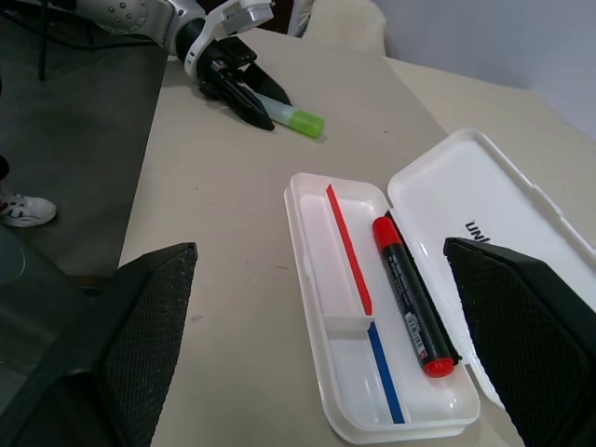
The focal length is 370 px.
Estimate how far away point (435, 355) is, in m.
0.206
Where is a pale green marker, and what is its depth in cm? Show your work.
Pixel: (299, 120)
Edges: (262, 104), (322, 130)
Span in the image = sqrt((322 - 262)^2 + (130 - 104)^2) = 65 px
True span ≈ 6.8 cm
Depth = focal length * true span / span in the image = 370 * 6.8 / 65 = 38.7 cm
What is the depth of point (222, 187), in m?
0.292
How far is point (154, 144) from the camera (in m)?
0.311
